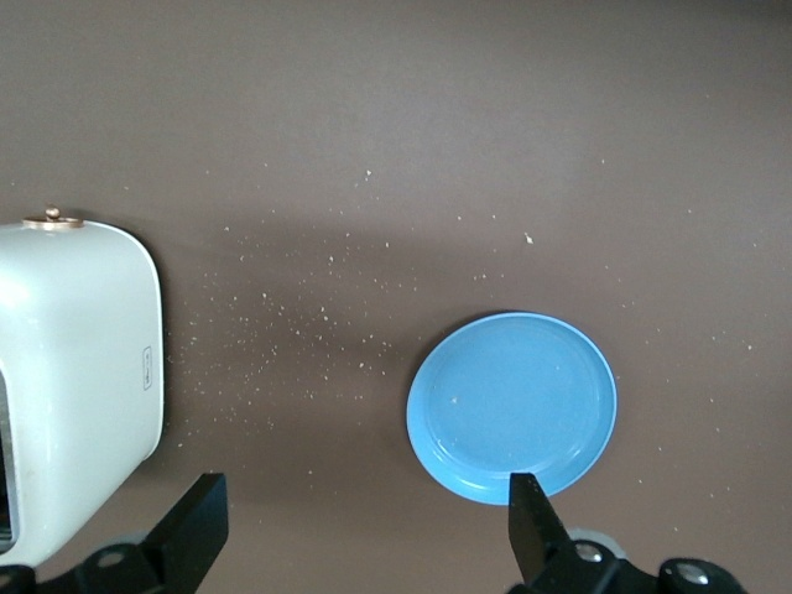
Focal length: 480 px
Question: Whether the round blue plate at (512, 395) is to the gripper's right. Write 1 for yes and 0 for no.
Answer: 1

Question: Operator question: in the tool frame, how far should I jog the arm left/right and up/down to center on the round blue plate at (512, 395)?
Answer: 119 mm right, 54 mm down

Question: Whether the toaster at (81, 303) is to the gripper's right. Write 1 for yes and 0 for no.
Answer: 0

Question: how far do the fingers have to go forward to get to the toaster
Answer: approximately 153 mm

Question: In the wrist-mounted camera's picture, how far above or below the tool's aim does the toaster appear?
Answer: 48 mm up

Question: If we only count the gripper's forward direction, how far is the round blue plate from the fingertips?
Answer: approximately 296 mm

